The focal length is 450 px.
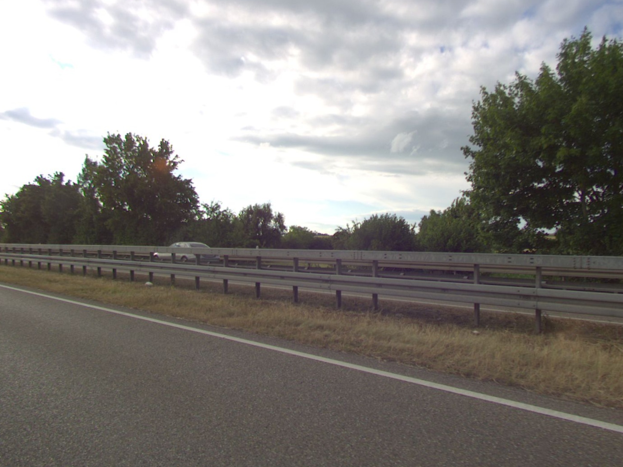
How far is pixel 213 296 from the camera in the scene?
468 inches

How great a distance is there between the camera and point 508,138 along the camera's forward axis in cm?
1793

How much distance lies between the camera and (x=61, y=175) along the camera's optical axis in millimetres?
52517

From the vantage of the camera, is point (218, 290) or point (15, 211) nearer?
point (218, 290)

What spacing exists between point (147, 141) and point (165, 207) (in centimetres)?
918

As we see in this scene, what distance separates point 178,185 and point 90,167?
39.9ft

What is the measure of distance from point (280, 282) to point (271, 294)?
1.76 m

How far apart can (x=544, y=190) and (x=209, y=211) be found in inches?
918

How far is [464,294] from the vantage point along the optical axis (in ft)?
24.4

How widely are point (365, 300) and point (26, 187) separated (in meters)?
59.1

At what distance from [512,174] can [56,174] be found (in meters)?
51.7

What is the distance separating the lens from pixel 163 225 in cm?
3727

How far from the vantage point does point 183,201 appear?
1487 inches

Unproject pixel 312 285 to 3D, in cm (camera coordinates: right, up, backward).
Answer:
(2, -109, -966)

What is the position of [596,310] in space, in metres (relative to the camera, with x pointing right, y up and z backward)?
(3.92, -1.03, -6.20)

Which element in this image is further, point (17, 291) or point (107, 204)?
point (107, 204)

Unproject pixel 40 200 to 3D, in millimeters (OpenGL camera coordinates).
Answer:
(-32915, 3920, -54425)

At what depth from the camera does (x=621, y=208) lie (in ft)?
54.4

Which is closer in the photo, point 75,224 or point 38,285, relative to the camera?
point 38,285

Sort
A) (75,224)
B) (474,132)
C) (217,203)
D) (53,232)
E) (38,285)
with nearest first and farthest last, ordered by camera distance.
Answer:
(38,285), (474,132), (217,203), (75,224), (53,232)

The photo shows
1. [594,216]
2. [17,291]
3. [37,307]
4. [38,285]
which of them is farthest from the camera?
[594,216]

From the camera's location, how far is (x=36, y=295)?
11.6 metres

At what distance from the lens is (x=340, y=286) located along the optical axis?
9.12 m
